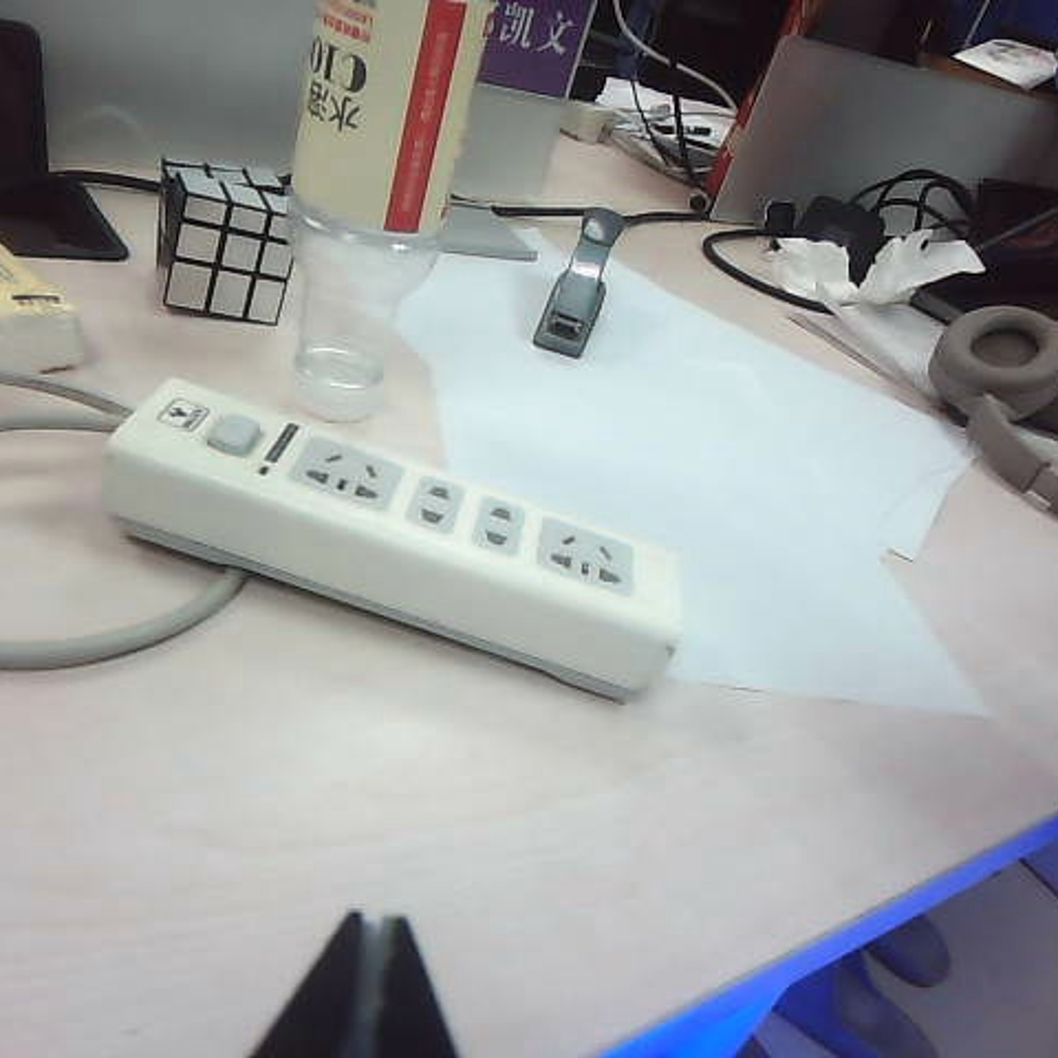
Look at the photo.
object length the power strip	7.6 inches.
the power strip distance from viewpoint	12.7 inches.
